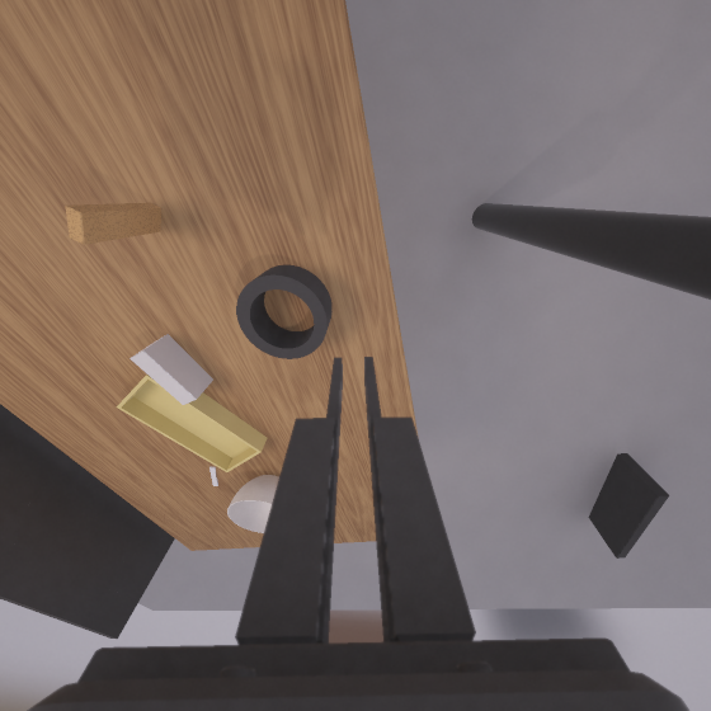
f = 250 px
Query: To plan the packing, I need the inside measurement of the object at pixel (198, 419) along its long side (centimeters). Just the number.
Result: 20.8
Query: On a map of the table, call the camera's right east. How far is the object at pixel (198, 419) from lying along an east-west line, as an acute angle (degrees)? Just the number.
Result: 50
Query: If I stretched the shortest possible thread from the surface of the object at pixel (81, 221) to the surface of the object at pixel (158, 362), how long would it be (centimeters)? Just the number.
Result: 14.3
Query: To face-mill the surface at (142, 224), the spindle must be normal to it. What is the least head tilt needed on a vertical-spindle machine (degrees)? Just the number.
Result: 90
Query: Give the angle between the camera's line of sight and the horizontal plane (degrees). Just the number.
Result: 58
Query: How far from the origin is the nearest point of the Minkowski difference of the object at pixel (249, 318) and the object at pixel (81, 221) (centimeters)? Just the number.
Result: 11.7
